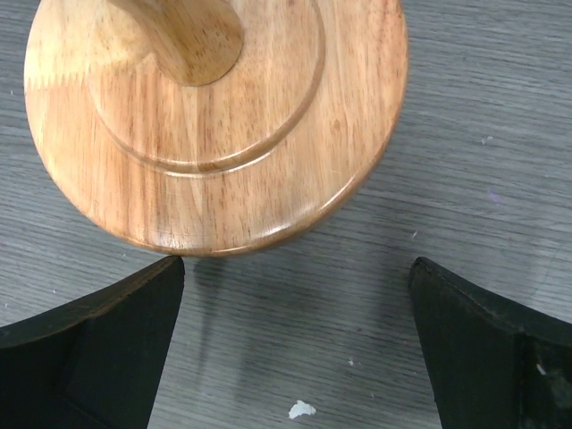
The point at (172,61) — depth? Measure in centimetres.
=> About 12 centimetres
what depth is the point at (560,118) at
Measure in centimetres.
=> About 15 centimetres
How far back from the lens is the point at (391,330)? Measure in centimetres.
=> About 15 centimetres
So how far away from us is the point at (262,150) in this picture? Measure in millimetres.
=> About 128 millimetres
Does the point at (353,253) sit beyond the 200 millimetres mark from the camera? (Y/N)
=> N
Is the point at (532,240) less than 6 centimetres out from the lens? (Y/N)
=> N
